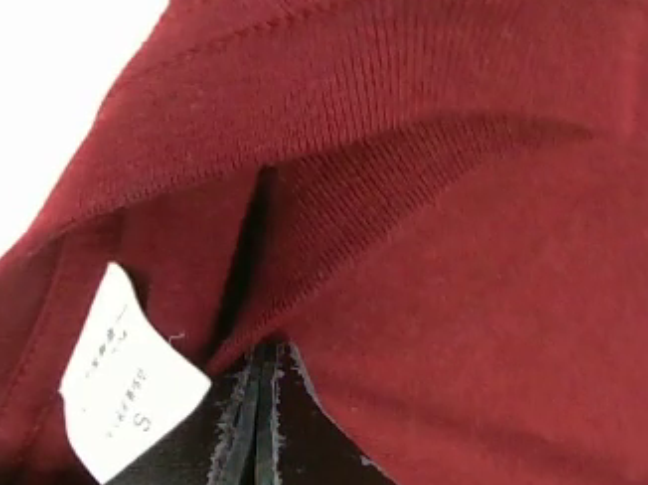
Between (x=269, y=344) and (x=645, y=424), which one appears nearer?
(x=269, y=344)

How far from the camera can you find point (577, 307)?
0.154 metres

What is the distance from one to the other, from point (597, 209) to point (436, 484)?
0.069 m

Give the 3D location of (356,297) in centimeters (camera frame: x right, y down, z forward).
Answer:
(0.6, 1.0, 14.7)

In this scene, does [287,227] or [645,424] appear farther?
[645,424]

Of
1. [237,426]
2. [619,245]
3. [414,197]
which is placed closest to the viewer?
[237,426]

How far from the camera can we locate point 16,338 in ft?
0.451

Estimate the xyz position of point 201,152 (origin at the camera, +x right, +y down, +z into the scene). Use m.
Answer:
(-0.018, -0.013, 0.111)

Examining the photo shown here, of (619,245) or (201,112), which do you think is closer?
(201,112)

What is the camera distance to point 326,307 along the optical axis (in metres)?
0.147

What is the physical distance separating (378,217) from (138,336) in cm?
4.5

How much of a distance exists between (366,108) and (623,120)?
4.9cm

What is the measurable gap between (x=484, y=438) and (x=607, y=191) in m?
0.057

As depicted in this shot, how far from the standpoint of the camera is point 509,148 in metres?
0.130

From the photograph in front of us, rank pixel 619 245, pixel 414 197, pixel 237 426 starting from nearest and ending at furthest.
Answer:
pixel 237 426 < pixel 414 197 < pixel 619 245

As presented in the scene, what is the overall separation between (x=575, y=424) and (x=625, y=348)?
2.0 cm

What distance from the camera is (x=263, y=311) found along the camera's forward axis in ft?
0.441

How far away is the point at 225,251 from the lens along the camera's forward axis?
0.131 metres

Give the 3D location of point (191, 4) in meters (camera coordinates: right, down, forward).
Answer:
(-0.020, -0.035, 0.113)

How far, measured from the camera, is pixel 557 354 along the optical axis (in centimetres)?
15.8

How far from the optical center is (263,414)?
0.106 meters

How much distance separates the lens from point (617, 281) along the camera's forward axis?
152 millimetres

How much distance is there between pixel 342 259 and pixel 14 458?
0.249 ft
